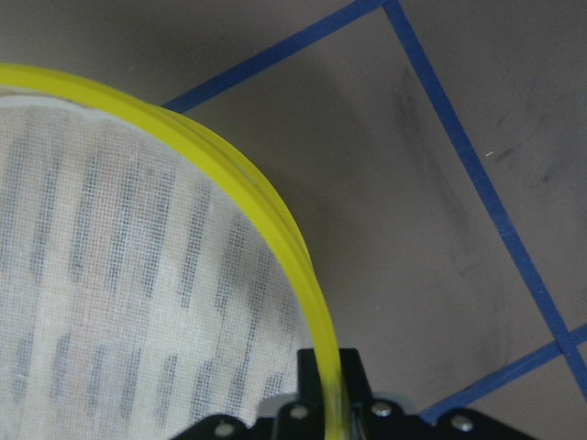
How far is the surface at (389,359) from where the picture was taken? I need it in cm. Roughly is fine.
around 26 cm
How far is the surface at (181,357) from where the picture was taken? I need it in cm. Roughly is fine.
around 18 cm
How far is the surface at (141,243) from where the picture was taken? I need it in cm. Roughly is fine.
around 17 cm
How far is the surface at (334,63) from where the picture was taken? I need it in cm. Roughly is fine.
around 25 cm
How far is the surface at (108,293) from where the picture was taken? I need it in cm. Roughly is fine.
around 18 cm
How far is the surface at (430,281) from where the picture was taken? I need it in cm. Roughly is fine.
around 26 cm
